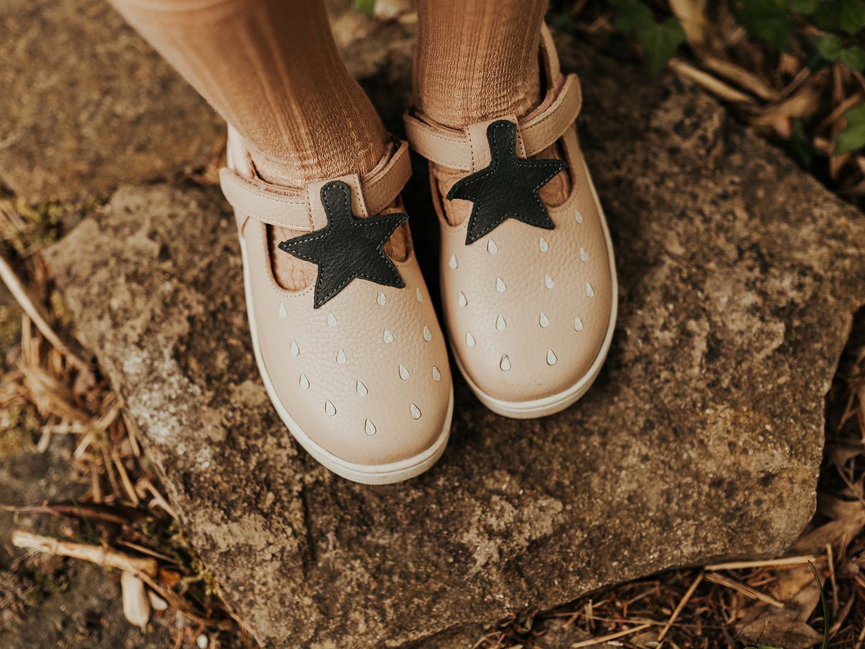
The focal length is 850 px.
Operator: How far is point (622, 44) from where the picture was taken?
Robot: 493 millimetres
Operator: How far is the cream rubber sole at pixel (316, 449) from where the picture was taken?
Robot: 366 millimetres
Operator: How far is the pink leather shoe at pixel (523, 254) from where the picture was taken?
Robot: 358 millimetres
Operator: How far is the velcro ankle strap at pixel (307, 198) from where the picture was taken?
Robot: 338 millimetres
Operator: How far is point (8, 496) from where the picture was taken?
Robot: 445 millimetres
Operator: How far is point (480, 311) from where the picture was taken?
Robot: 361 millimetres
